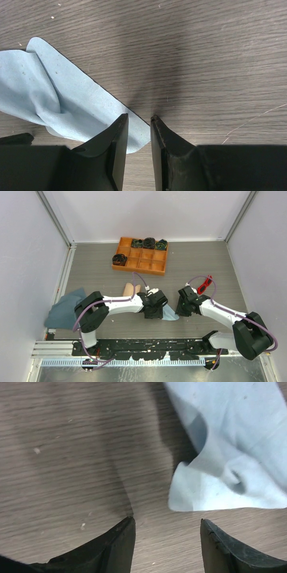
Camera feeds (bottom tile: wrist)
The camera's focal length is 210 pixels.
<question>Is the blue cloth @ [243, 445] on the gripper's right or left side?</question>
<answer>right</answer>
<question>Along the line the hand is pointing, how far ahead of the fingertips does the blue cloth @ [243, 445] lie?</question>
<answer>3.5 cm</answer>
